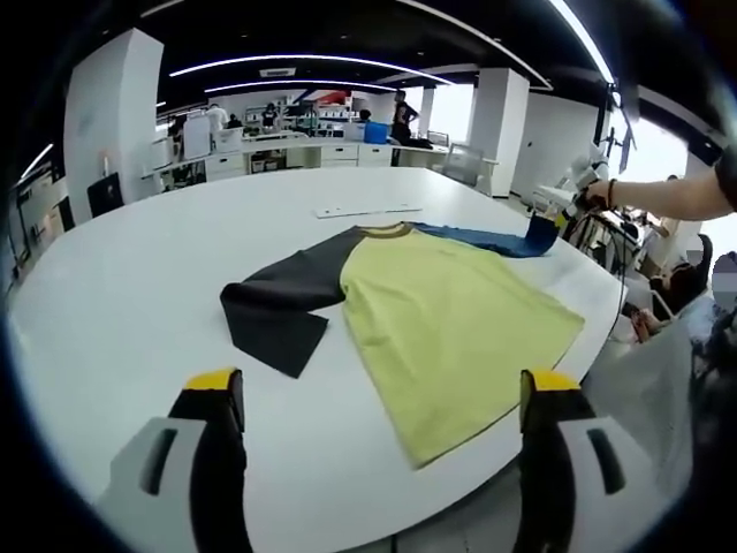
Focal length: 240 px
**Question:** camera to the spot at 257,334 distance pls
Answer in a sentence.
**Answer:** The z-distance from the camera to the spot at 257,334 is 25.2 cm.

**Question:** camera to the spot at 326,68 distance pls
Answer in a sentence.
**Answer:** The z-distance from the camera to the spot at 326,68 is 466.2 cm.

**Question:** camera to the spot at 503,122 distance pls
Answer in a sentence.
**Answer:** The z-distance from the camera to the spot at 503,122 is 333.1 cm.

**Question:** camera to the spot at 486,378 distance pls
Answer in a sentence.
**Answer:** The z-distance from the camera to the spot at 486,378 is 23.5 cm.

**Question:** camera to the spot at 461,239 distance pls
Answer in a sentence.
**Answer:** The z-distance from the camera to the spot at 461,239 is 51.5 cm.

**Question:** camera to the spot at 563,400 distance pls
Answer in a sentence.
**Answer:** The z-distance from the camera to the spot at 563,400 is 6.1 cm.

